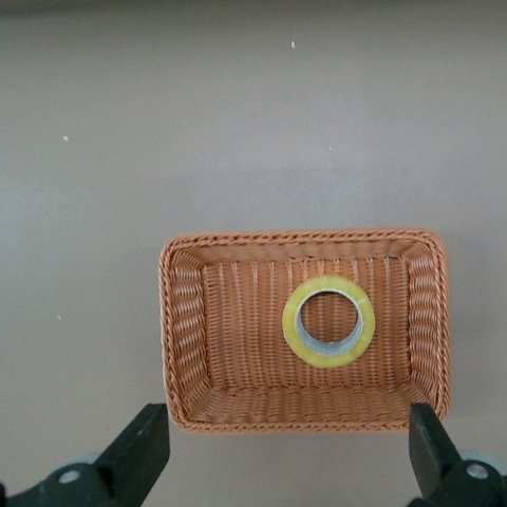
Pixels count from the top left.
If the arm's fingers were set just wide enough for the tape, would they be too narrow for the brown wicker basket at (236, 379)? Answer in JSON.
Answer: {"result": "yes"}
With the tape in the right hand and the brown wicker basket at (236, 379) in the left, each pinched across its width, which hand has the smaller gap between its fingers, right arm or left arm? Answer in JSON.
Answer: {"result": "right arm"}
